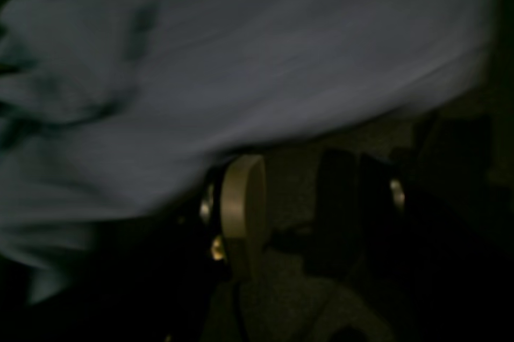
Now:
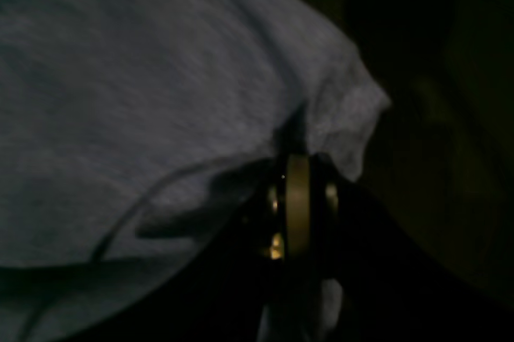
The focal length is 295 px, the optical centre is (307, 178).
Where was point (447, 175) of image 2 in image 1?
out of view
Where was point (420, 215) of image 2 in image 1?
out of view
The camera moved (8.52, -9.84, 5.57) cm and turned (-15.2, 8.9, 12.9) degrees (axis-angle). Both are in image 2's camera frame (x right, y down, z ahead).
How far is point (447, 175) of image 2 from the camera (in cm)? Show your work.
Match in image 1: out of view, so can't triangulate
Estimated depth ≈ 12.6 cm
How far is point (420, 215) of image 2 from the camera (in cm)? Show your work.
Match in image 1: out of view, so can't triangulate
Estimated depth ≈ 12.8 cm
